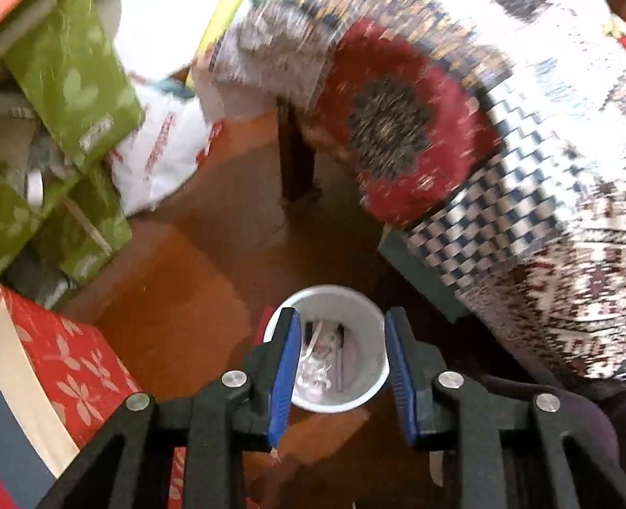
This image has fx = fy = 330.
I need to know if the wooden floor at (184, 276) is closer than 100 centimetres to the camera.
=> Yes.
how far behind pixel (435, 2), depth-wise, is the white bin at (326, 349)?
=> Around 29.4 centimetres deeper.
16 centimetres — is pixel (594, 146) closer than that to the camera?
=> No.
Please identify which of pixel (301, 198) and pixel (560, 370) is nearest the camera.
=> That's pixel (560, 370).
What is the true 3D distance from pixel (345, 136) to pixel (301, 198)?
=> They're about 39.7 centimetres apart.
is the camera less than 99 centimetres away from pixel (331, 222)
=> Yes.
If I'm looking through this camera, how far away is pixel (78, 280)?
=> Roughly 62.8 centimetres from the viewpoint.
